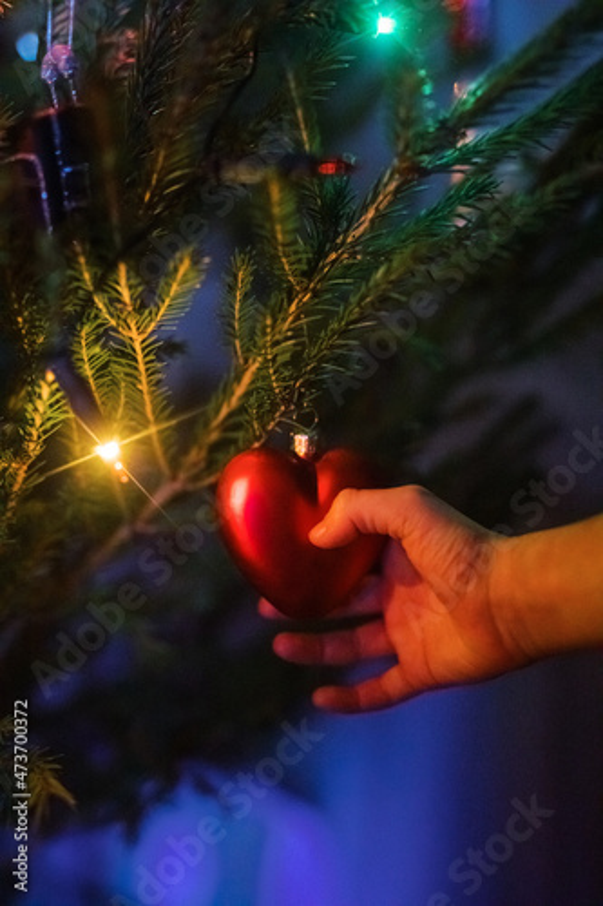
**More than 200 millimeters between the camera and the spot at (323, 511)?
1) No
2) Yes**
2

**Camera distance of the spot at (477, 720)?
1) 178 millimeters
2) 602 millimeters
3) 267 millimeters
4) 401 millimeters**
2

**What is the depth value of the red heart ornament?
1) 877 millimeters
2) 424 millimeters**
2

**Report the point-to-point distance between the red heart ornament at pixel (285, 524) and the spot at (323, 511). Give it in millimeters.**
15 millimeters

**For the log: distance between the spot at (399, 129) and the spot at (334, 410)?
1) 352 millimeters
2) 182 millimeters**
2

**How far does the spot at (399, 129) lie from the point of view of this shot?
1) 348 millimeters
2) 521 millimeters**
1

